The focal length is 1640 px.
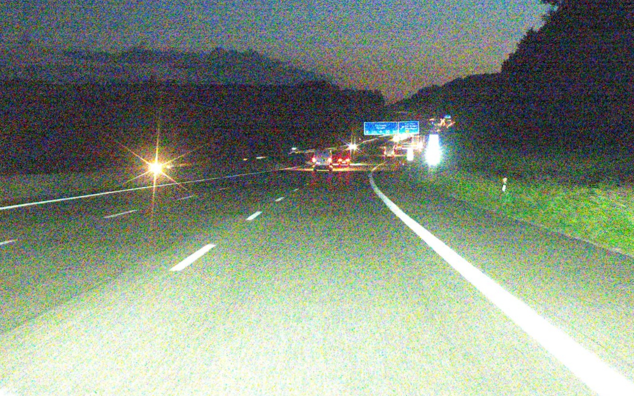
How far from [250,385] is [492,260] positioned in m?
13.8

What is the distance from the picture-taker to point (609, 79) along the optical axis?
247 feet

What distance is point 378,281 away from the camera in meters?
20.2

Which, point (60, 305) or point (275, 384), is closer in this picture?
point (275, 384)

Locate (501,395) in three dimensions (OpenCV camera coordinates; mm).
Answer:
(1192, 1271, 10602)

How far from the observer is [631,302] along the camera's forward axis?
1763cm

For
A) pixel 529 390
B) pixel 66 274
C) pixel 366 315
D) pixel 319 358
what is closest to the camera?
pixel 529 390

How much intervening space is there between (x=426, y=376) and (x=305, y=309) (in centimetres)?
501

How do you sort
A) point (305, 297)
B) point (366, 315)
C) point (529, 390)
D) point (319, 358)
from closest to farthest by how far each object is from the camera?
1. point (529, 390)
2. point (319, 358)
3. point (366, 315)
4. point (305, 297)

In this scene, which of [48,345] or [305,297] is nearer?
[48,345]

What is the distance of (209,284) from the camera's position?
19.3 metres

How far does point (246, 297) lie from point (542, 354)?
560 centimetres

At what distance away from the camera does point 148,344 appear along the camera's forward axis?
13335 mm

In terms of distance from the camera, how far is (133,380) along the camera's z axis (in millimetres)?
11240

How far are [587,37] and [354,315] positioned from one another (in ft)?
204

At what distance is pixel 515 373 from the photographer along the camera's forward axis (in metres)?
11.8

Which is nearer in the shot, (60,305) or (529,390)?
(529,390)

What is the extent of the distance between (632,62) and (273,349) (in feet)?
189

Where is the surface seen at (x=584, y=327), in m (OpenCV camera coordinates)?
(2.44, 1.18, 14.93)

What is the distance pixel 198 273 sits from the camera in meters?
21.1

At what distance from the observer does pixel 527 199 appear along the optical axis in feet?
153

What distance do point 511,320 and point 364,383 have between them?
4543mm

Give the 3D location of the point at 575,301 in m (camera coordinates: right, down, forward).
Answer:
(2.77, 1.10, 17.51)
